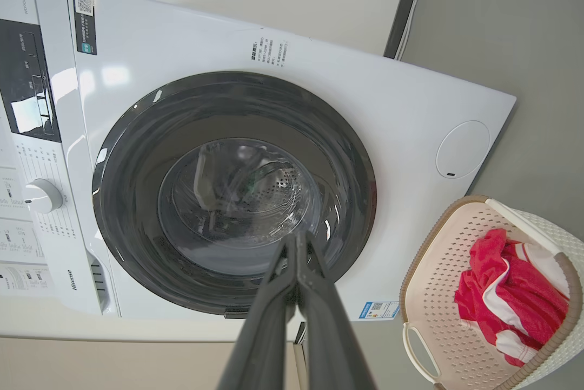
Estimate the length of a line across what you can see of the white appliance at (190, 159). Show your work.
True size: about 79.8 cm
Edge pixels: (18, 155), (478, 168)
Apparent size = sqrt((478 - 18)^2 + (168 - 155)^2) = 460 px
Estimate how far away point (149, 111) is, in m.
0.355
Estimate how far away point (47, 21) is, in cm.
31.8
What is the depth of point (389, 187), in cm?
49.1
